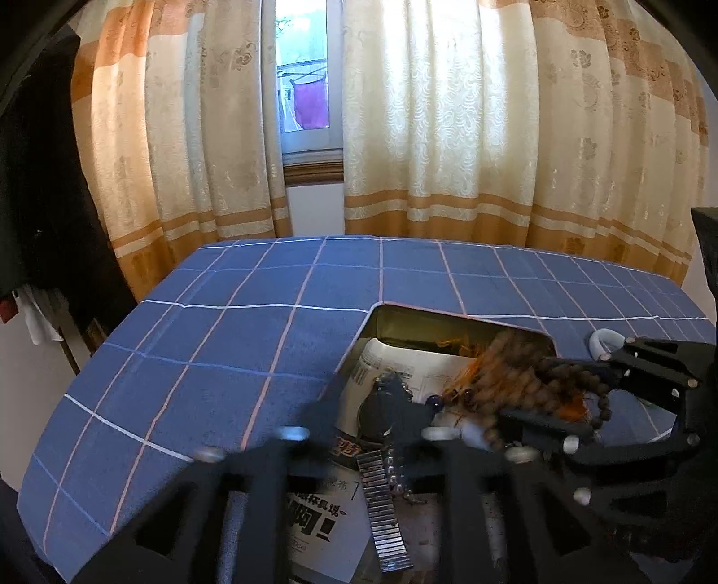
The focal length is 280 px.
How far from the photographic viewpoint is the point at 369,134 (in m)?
0.596

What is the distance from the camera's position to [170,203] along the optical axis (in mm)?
662

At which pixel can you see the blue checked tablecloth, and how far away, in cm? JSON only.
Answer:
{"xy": [225, 342], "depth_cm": 24.4}

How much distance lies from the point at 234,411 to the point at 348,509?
0.365ft

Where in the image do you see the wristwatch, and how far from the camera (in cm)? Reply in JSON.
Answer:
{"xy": [381, 454], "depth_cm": 14.9}

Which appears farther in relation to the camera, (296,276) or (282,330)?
(296,276)

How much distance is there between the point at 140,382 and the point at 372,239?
1.217 ft

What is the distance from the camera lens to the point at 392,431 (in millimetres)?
79

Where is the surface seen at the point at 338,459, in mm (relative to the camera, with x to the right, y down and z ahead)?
(-14, 92, 152)

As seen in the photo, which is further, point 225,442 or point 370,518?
point 225,442

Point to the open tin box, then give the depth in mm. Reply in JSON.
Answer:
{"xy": [403, 317], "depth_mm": 220}

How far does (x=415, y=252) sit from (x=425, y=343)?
0.645 ft

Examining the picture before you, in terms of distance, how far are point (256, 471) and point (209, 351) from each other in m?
0.207

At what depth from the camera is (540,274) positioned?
0.348 m

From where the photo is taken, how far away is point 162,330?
0.838 feet

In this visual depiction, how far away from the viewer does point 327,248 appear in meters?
0.402

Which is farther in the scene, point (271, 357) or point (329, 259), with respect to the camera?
point (329, 259)

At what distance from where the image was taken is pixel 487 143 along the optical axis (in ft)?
2.019

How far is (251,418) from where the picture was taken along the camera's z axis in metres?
0.178

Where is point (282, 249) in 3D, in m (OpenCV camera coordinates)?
(-0.123, -0.096, 0.414)
